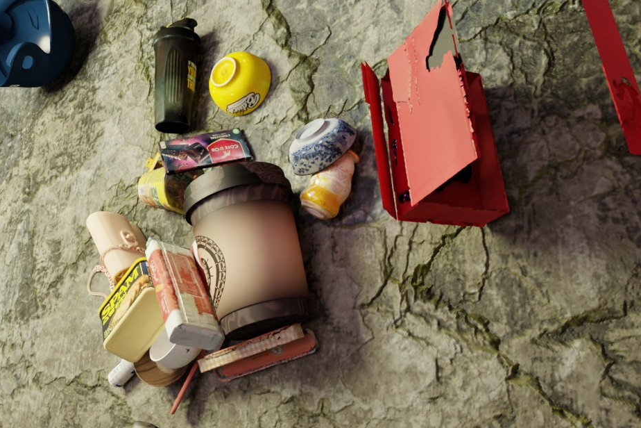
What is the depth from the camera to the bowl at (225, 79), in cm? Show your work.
Edge pixels: (219, 60), (246, 112)
True size across the line of sight ≈ 10.6 cm
Size in pixels = sqrt((246 - 219)^2 + (112 - 60)^2) = 59 px
Focal length ≈ 640 px
Depth = focal length * true size / size in pixels = 640 * 10.6 / 59 = 115.0 cm
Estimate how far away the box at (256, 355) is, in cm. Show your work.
Edge pixels: (199, 371), (313, 333)
True size across the line of sight ≈ 17.7 cm
Size in pixels = sqrt((313 - 199)^2 + (371 - 333)^2) = 120 px
Depth = focal length * true size / size in pixels = 640 * 17.7 / 120 = 94.4 cm
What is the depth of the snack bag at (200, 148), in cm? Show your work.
Edge pixels: (162, 158), (248, 143)
True size across the line of sight ≈ 15.2 cm
Size in pixels = sqrt((248 - 162)^2 + (158 - 143)^2) = 87 px
Depth = focal length * true size / size in pixels = 640 * 15.2 / 87 = 111.8 cm
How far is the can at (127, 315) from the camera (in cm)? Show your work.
Edge pixels: (142, 257), (131, 362)
True size across the line of sight ≈ 17.2 cm
Size in pixels = sqrt((142 - 131)^2 + (362 - 257)^2) = 106 px
Depth = focal length * true size / size in pixels = 640 * 17.2 / 106 = 103.8 cm
